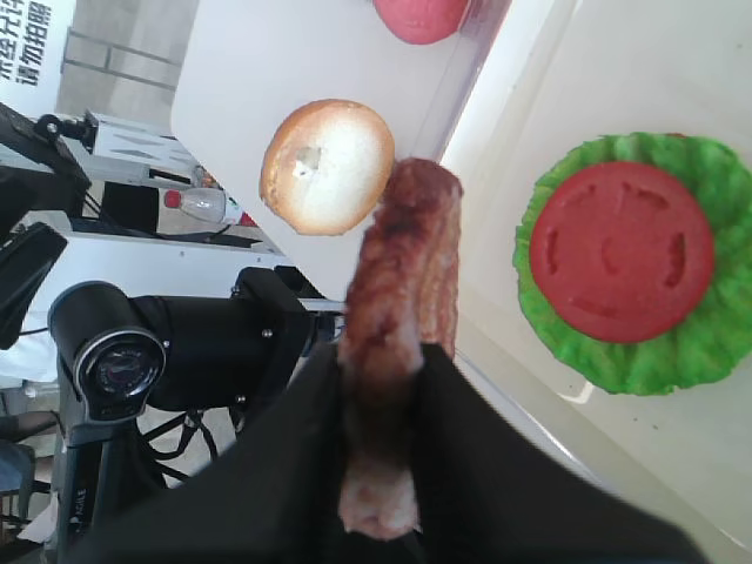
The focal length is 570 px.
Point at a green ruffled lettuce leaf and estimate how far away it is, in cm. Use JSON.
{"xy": [700, 351], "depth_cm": 24.0}
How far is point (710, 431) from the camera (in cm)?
25.6
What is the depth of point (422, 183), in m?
0.122
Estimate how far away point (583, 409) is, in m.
0.299
